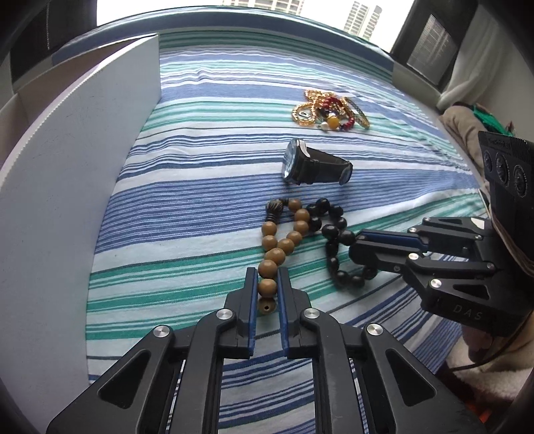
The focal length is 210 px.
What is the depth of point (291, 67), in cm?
36.7
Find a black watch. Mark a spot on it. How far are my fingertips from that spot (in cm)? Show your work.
Where the fingertips would meet: at (264, 275), depth: about 13.1 cm
Black watch: at (304, 165), depth: about 15.0 cm
Forward = object depth - fingertip depth = 15.0 - 13.1 = 1.9 cm
Right of the fingertips: about 3.0 cm
Down from the fingertips: about -7.7 cm
Distance = sqrt(forward^2 + right^2 + down^2) = sqrt(1.9^2 + 3.0^2 + (-7.7)^2) = 8.5 cm
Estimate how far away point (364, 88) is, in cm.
41.5
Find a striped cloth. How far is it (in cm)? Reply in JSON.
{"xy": [180, 237], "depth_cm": 13.5}
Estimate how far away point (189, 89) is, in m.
0.240
